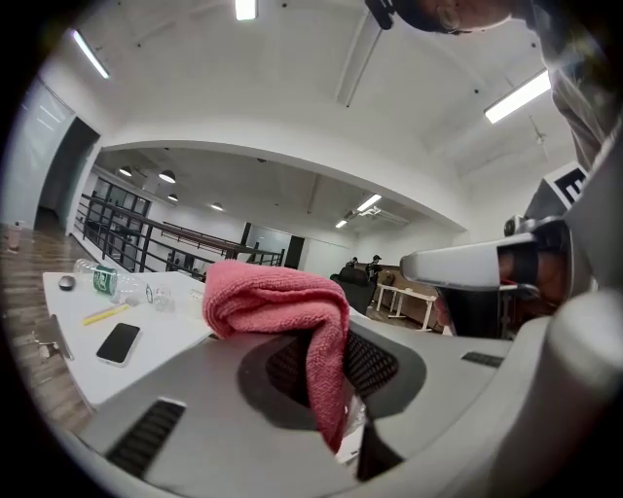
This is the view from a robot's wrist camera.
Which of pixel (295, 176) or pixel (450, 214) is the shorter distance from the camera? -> pixel (450, 214)
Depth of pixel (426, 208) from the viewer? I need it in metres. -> 1.86
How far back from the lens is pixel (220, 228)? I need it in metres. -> 4.71
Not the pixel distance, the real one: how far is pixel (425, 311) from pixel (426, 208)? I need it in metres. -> 2.37
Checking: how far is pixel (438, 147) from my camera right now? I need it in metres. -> 1.77
